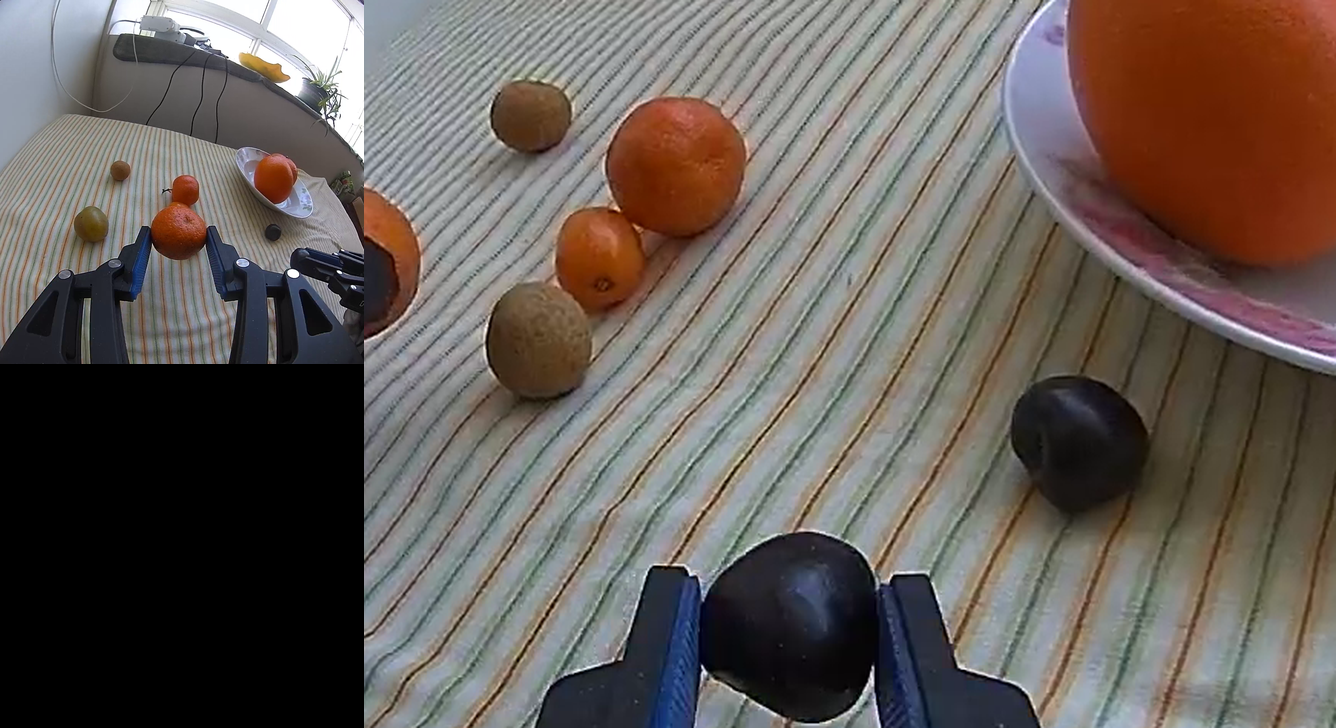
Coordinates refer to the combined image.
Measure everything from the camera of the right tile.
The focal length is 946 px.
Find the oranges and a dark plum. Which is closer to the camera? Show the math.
Oranges: at (1231, 82), depth ≈ 14.5 cm
Dark plum: at (789, 626), depth ≈ 11.2 cm
Comparison: 11.2 < 14.5
Closer: dark plum
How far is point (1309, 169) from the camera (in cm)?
14.6
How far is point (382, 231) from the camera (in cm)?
19.1
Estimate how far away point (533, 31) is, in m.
0.382
